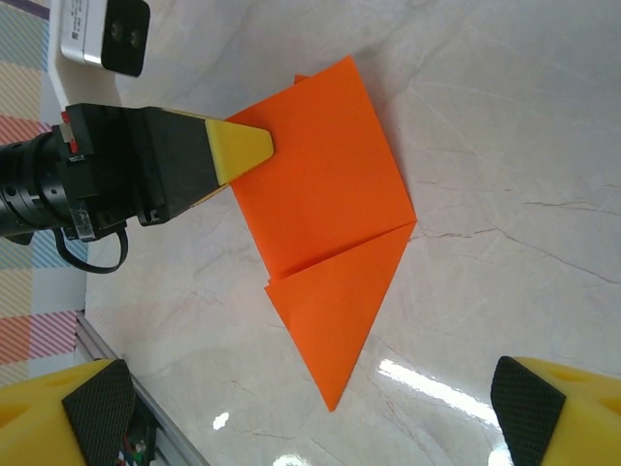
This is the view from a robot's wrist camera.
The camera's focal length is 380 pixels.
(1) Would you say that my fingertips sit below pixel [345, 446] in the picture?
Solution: No
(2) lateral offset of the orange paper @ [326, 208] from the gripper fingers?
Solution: Right 1.0 centimetres
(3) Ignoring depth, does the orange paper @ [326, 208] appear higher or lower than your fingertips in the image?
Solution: Higher
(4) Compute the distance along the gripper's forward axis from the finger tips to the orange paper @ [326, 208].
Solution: 13.3 centimetres
